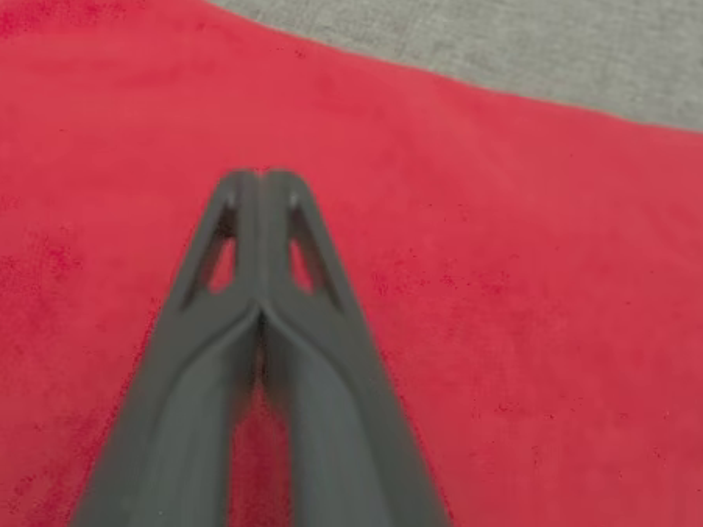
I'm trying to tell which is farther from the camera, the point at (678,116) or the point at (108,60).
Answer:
The point at (678,116)
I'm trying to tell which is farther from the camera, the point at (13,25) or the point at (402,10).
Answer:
The point at (402,10)
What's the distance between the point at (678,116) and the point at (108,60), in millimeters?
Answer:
123 millimeters
